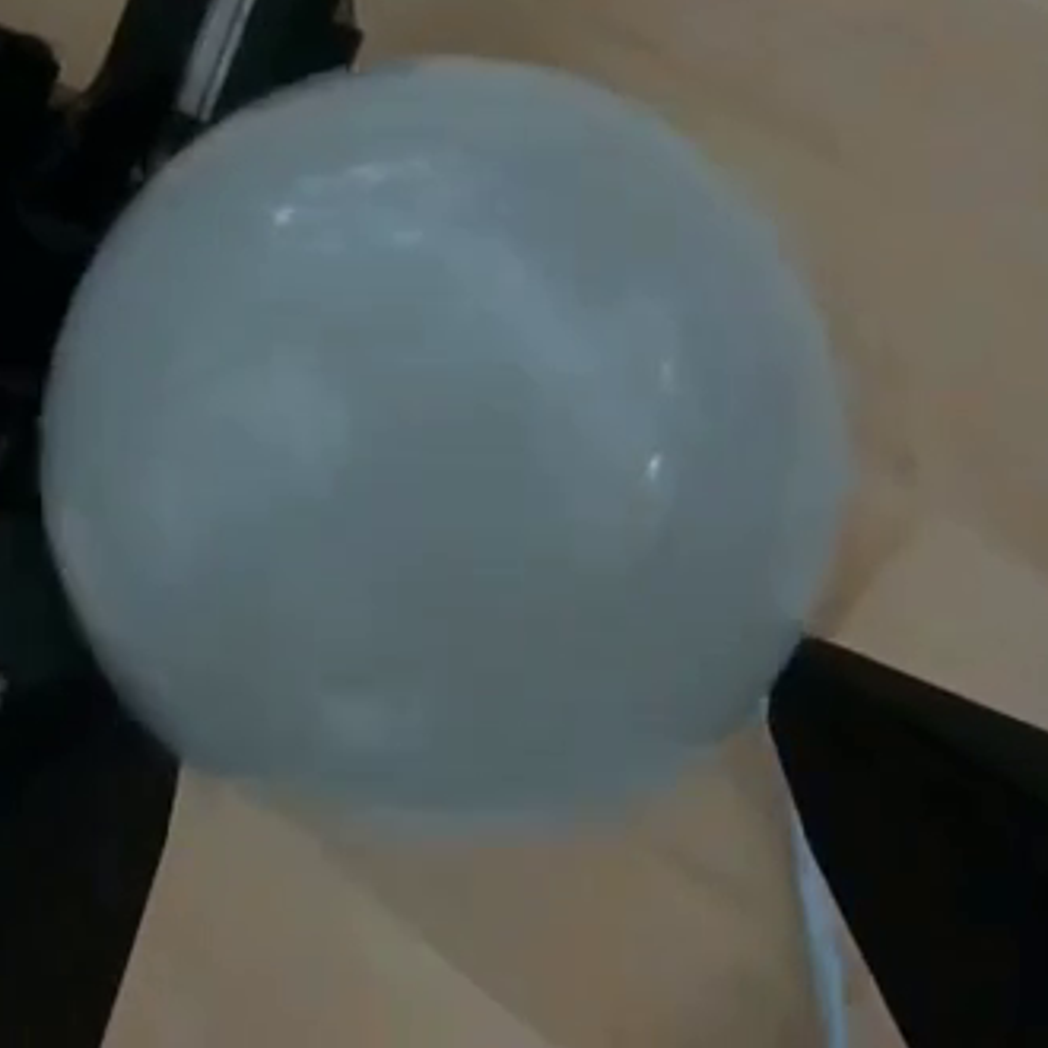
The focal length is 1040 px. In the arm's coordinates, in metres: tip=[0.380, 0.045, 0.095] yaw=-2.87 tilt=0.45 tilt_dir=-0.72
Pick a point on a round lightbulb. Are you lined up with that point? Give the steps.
Round lightbulb: at (446, 465)
Where the gripper would land: (478, 660)
Error right in the picture ≈ 0.002 m
Error up in the picture ≈ 0.019 m
Picture right, in the arm's axes = (cos(yaw), sin(yaw)) = (cos(-2.87), sin(-2.87)) = (-0.963, -0.268)
Picture up, in the arm's axes = (-sin(yaw), cos(yaw)) = (0.268, -0.963)
Move = error right × picture right + error up × picture up = 0.002 × (-0.963, -0.268) + 0.019 × (0.268, -0.963) = (0.003, -0.019) m
New position = tip + move = (0.380, 0.045) + (0.003, -0.019) = (0.383, 0.026) m
Length of the move = √(0.003² + (-0.019)²) = 0.019 m
Lined up (within 0.02 m)? 0.019 < 0.02, so yes
